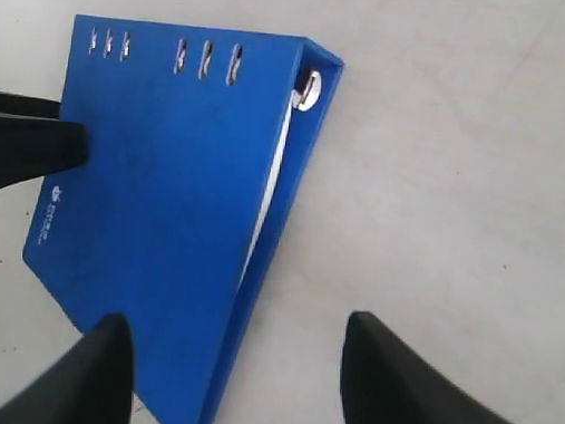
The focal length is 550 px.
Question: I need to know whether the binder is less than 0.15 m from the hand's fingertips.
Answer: Yes.

